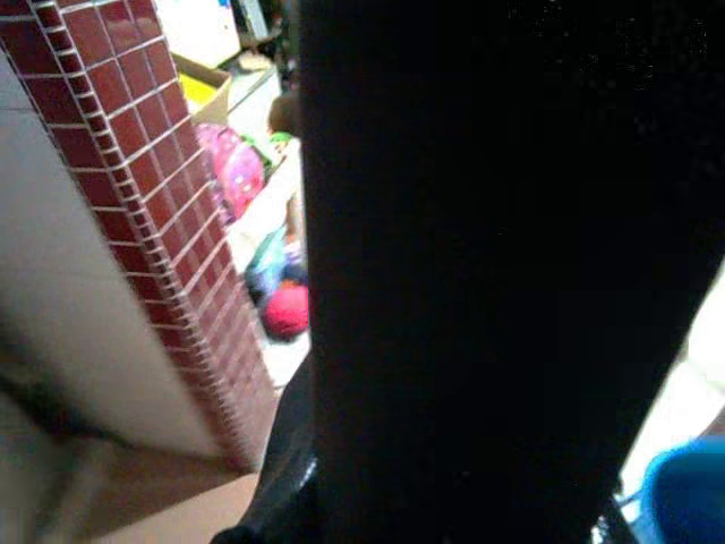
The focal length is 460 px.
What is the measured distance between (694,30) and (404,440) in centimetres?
6.1

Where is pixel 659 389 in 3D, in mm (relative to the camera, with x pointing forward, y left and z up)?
(62, -40, -17)

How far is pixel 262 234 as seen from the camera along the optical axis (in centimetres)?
95.7

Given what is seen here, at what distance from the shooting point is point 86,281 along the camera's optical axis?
0.642 metres

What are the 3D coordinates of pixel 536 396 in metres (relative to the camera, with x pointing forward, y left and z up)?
(0.062, -0.023, -0.018)

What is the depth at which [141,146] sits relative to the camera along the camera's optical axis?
0.518m

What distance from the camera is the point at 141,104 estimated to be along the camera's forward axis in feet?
1.685

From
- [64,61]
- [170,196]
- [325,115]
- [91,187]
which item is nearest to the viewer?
[325,115]

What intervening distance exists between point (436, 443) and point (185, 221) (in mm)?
608

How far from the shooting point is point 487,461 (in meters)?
0.068

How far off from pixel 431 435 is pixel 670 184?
0.148 feet

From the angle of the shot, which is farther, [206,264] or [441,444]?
[206,264]

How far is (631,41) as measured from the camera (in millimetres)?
46

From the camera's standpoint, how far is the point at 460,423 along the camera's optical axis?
6.6 cm

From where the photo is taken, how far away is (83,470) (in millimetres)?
885

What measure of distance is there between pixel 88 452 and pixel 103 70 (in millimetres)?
786

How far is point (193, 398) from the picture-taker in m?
0.780

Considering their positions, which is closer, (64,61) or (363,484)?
(363,484)

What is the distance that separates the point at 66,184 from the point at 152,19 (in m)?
0.213

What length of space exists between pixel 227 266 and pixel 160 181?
218 millimetres

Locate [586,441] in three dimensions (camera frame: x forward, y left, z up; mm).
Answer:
(65, -32, -25)

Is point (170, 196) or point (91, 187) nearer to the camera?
point (91, 187)

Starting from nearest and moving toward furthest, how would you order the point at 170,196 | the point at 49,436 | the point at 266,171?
the point at 170,196, the point at 49,436, the point at 266,171
